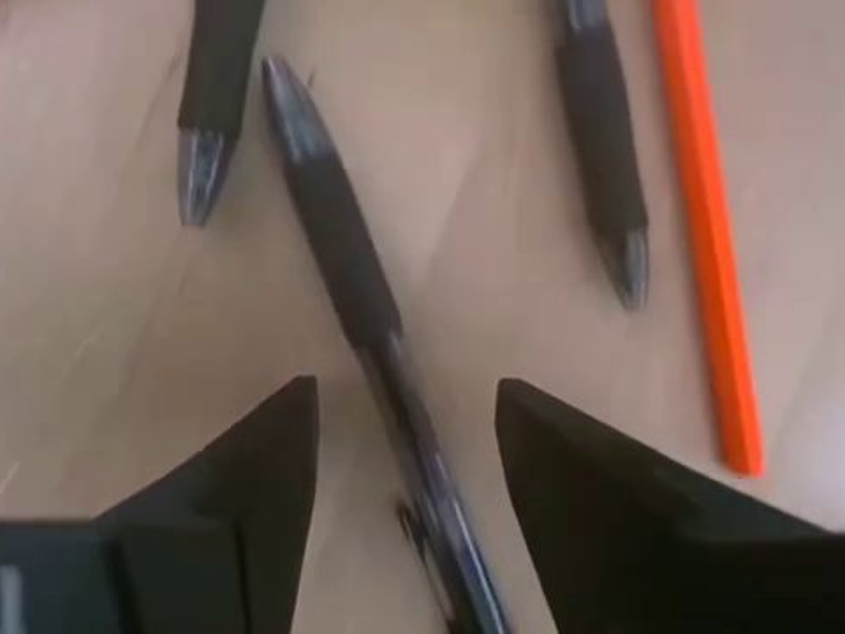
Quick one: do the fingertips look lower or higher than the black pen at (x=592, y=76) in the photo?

In the photo, the fingertips appear lower than the black pen at (x=592, y=76).

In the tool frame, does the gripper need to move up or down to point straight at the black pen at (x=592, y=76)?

You'd move up.

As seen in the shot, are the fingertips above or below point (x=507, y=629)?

In the shot, the fingertips are above point (x=507, y=629).

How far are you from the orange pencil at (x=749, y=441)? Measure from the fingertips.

That's about 79 millimetres.

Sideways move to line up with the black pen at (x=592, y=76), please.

36 millimetres right or so.

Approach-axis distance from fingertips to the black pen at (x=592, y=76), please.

Something like 20 millimetres.

